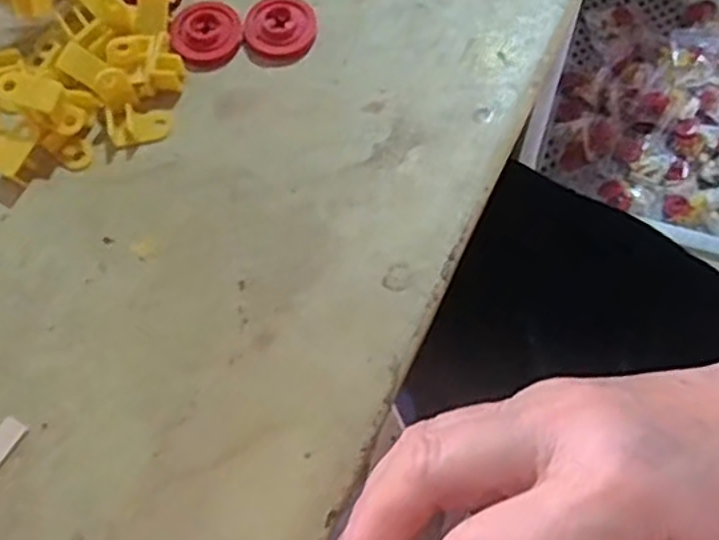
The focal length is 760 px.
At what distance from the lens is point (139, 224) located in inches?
12.30

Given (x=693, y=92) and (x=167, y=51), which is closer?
(x=167, y=51)

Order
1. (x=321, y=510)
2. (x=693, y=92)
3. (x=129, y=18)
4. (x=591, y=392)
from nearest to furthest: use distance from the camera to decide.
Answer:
(x=591, y=392) → (x=321, y=510) → (x=129, y=18) → (x=693, y=92)

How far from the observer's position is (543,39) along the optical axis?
0.338 m

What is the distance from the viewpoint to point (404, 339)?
0.291 meters

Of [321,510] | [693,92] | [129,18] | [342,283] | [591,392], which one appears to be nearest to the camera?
[591,392]

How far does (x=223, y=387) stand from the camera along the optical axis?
285 millimetres

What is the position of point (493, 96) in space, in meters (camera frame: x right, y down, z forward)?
(0.058, -0.075, 0.328)

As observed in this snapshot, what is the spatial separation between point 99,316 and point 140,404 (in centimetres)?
4.1

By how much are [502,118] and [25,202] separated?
0.206 m

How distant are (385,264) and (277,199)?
0.054 meters

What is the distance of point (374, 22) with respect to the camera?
34.8 centimetres

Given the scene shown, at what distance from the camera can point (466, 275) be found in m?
0.480

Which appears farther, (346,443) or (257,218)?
(257,218)

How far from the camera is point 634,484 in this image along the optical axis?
0.601ft

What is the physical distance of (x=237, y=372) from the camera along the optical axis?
287 millimetres

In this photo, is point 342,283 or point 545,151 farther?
point 545,151

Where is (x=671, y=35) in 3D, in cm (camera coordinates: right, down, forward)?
(48.5, -36.4, 118.2)

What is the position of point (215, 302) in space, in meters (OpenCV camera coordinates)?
(-0.057, 0.013, 0.299)

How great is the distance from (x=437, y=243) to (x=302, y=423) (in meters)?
0.089

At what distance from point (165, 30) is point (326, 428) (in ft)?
0.635

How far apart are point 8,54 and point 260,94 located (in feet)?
0.373

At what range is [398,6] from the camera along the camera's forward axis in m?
0.350
